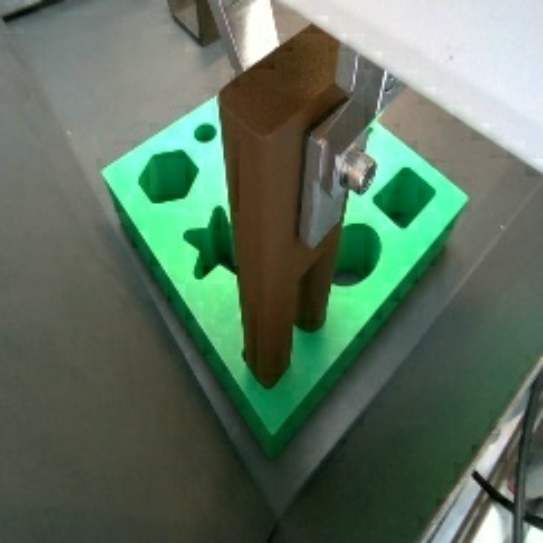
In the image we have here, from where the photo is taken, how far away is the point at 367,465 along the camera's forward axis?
0.18 metres

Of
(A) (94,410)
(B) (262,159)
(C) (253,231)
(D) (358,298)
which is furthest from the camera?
(D) (358,298)

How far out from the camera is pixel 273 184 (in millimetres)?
124

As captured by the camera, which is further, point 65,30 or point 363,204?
point 65,30

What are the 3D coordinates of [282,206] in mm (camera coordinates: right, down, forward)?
(4, -19, 135)

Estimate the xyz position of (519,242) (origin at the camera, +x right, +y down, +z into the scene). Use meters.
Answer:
(0.202, -0.018, 0.283)

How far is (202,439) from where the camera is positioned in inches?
9.30

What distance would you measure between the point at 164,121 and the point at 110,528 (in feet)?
1.13

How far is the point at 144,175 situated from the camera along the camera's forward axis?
312mm

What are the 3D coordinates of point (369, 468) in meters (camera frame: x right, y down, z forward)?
(0.049, 0.073, 0.173)

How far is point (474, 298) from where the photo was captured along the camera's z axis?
264mm

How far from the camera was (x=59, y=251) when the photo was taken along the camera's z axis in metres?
0.26

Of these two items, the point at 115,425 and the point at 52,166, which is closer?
the point at 115,425

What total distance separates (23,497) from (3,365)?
0.06 m

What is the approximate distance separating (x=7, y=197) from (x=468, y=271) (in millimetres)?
390

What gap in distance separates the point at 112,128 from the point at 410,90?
1.228 ft

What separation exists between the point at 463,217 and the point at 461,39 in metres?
0.33

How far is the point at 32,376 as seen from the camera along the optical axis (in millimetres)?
182

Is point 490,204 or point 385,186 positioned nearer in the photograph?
point 385,186

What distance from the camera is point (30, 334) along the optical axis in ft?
0.65

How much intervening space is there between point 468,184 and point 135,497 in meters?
0.38

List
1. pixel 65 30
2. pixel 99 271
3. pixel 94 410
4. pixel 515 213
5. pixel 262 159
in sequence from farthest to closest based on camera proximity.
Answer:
1. pixel 65 30
2. pixel 515 213
3. pixel 99 271
4. pixel 94 410
5. pixel 262 159

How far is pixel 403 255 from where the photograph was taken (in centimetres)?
27.2
